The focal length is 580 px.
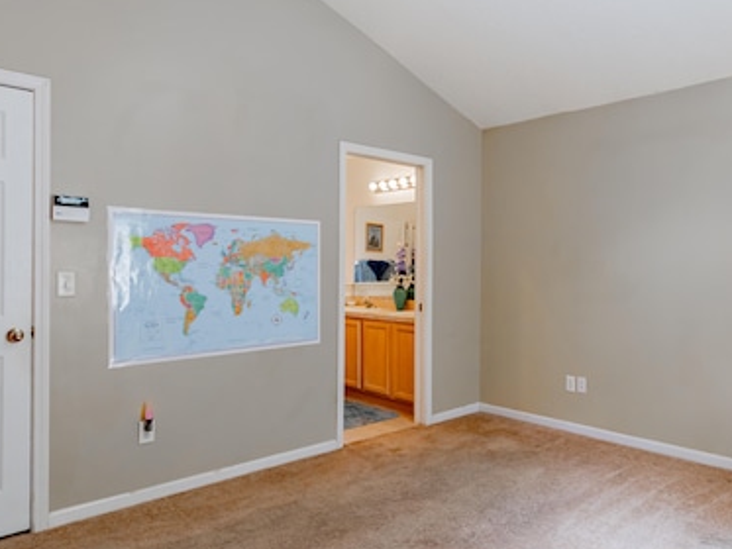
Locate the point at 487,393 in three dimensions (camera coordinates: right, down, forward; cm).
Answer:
(108, 104, 495)

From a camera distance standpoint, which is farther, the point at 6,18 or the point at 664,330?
the point at 664,330

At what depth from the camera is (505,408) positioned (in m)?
4.80

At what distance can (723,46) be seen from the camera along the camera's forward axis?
3148 millimetres

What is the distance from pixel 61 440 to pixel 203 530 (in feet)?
2.73

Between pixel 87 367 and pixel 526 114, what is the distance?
11.5ft

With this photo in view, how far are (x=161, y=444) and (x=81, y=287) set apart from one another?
37.6 inches

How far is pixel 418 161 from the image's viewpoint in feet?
14.8

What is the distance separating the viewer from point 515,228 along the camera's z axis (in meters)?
4.71

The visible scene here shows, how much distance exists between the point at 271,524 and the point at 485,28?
10.4ft

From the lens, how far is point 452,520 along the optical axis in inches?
114

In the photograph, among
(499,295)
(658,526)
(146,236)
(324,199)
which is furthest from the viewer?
(499,295)

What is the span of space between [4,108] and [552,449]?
370 cm

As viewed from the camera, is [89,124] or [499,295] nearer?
[89,124]

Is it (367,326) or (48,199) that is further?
(367,326)

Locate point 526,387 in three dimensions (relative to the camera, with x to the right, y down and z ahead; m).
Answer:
(1.34, 0.93, 4.63)

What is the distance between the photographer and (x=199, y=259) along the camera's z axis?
3.49 m

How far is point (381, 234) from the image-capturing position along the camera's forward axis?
620 cm

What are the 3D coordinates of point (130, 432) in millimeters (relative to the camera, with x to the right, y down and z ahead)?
(-1224, 839, 3279)

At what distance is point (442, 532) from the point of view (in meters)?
2.78

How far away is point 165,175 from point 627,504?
3.10 metres

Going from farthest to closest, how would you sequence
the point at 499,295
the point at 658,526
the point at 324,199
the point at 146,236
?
the point at 499,295, the point at 324,199, the point at 146,236, the point at 658,526

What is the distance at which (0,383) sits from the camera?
295cm
